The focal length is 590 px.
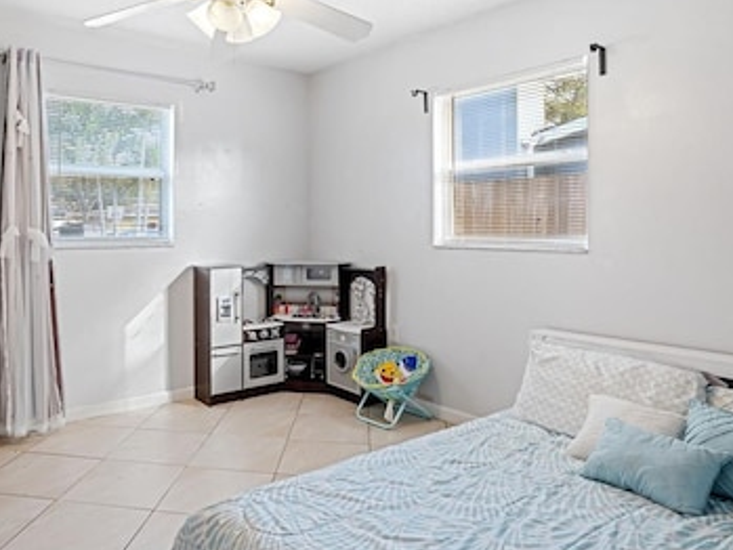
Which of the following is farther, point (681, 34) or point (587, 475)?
point (681, 34)

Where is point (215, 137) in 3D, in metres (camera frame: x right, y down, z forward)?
(-1.16, -1.05, 4.25)

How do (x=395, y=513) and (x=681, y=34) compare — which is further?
(x=681, y=34)

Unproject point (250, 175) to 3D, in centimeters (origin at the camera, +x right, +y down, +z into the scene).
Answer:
(-93, -80, 451)

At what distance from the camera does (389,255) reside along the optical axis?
4.30 m

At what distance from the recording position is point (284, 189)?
475cm

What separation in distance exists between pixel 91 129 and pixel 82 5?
857 millimetres

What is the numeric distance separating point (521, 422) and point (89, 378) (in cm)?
261

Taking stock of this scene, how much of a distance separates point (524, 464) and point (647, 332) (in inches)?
40.4

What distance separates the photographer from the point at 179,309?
414 cm

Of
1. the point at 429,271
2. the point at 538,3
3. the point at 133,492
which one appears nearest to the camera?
the point at 133,492

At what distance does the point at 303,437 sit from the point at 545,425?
4.44ft

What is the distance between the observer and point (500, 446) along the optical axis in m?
2.77

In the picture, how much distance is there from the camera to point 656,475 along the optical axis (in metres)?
2.36

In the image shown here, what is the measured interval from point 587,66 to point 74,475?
341cm

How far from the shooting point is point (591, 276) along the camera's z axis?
10.9 feet

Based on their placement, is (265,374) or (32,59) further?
(265,374)

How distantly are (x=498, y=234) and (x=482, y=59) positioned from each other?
1067 millimetres

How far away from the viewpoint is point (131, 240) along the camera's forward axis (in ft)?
12.7

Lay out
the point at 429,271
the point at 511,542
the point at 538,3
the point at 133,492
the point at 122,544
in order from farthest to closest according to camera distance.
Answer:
the point at 429,271, the point at 538,3, the point at 133,492, the point at 122,544, the point at 511,542

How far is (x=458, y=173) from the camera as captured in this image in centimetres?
396

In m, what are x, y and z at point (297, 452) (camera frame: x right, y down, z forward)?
(-0.42, 0.99, 3.36)

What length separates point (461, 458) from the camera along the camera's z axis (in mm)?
2579
